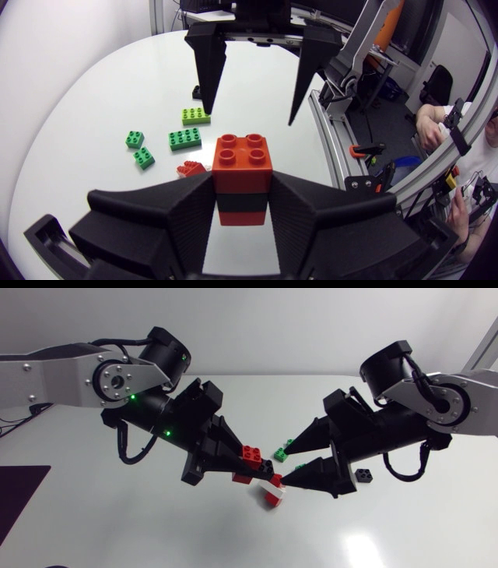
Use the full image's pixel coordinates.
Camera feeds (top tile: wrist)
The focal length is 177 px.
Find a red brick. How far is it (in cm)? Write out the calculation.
Position in the image: (243, 158)
Edges: (213, 163), (271, 163)
Span in pixels = 271 - 213 = 58 px
True span ≈ 3.1 cm
Distance = focal length * true span / span in pixels = 177 * 3.1 / 58 = 9.5 cm
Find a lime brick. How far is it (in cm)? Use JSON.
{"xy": [195, 115], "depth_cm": 37.8}
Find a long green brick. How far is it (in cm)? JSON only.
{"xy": [185, 139], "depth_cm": 33.3}
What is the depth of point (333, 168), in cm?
32.6
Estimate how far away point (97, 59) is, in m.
0.59
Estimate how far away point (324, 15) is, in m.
1.74
